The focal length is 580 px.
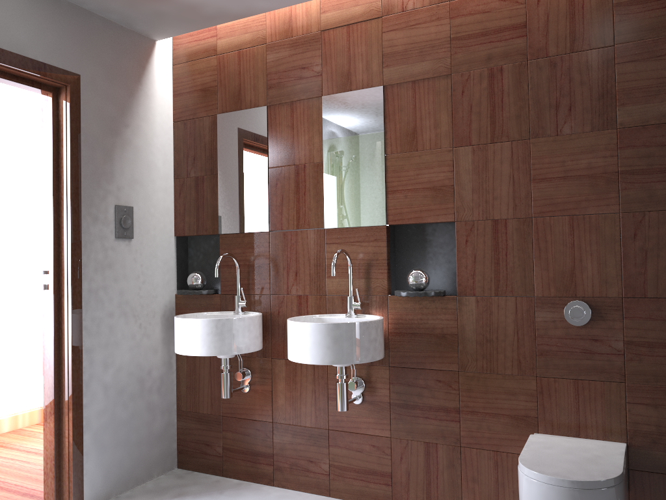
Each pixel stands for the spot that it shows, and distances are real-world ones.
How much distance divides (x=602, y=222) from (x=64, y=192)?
229cm

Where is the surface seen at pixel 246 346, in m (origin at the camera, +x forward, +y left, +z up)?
(2.64, 0.40, -0.44)

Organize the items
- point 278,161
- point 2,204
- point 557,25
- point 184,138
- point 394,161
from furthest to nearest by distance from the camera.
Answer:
point 2,204, point 184,138, point 278,161, point 394,161, point 557,25

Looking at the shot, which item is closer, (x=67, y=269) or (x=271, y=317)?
(x=67, y=269)

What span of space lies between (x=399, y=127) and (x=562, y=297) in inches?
39.6

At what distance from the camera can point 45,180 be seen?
2637 millimetres

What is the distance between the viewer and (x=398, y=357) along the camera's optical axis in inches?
101

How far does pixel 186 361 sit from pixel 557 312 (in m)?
1.93

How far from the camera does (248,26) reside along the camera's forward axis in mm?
2980

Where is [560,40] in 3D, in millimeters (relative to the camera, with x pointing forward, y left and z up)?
(2277, -897, 828)

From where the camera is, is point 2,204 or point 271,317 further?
point 2,204

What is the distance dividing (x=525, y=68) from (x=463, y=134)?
35 centimetres

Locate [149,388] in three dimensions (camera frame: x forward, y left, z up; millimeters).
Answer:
(2996, 954, -718)

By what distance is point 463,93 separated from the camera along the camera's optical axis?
2.46 m

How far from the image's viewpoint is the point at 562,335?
7.41 feet

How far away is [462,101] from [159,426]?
2225mm

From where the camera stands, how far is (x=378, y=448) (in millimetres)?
2613

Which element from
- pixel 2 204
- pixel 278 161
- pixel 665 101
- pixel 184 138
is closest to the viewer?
pixel 665 101

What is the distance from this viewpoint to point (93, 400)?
2.69m

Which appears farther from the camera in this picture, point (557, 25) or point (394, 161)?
point (394, 161)

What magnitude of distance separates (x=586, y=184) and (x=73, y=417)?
7.85 ft

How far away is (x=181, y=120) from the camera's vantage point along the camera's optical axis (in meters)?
3.18

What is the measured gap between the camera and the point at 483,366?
94.6 inches
